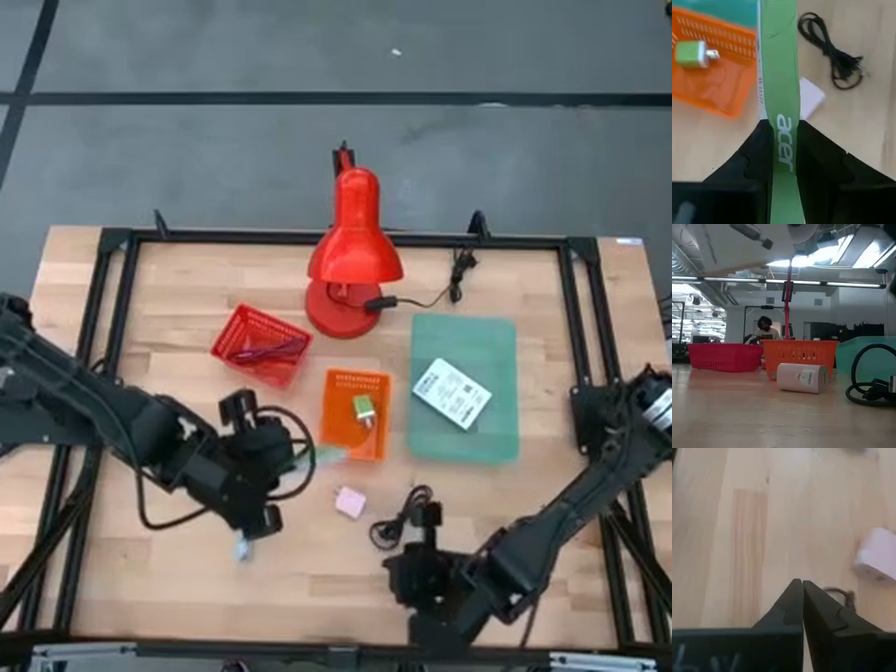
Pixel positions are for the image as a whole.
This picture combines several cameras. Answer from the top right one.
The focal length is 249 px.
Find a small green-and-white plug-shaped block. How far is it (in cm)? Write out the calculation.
Pixel: (693, 54)
Edges: (675, 54), (718, 54)
Size in pixels = 718 - 675 = 43 px
Actual size: about 5.7 cm
Depth = focal length * actual size / size in pixels = 249 * 5.7 / 43 = 33.0 cm
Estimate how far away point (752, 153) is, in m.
0.073
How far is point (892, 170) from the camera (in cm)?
30.1
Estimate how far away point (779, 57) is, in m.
0.099
